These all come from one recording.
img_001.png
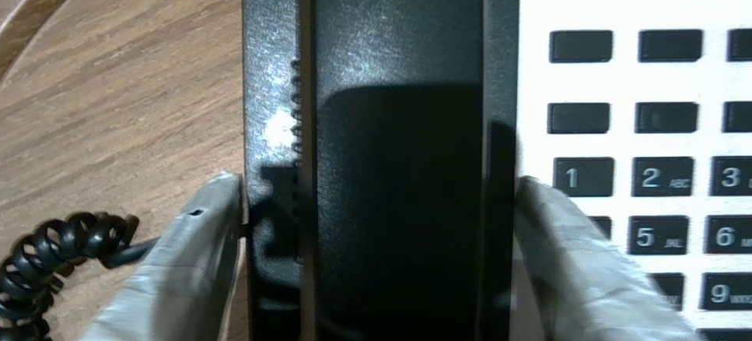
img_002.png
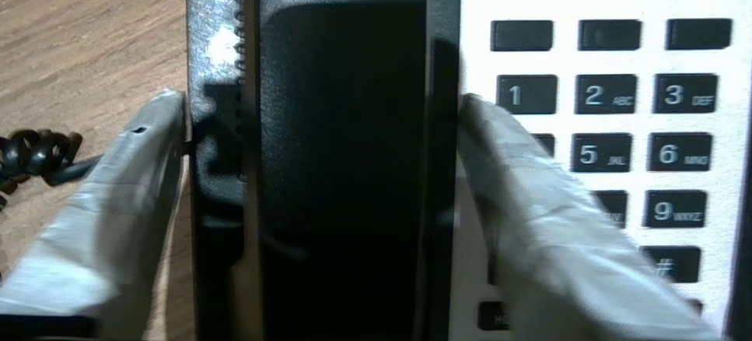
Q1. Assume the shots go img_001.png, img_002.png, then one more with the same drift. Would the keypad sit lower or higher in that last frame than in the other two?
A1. higher

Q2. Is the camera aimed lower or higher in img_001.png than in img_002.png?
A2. higher

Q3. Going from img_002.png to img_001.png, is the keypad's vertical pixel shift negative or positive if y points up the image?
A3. negative

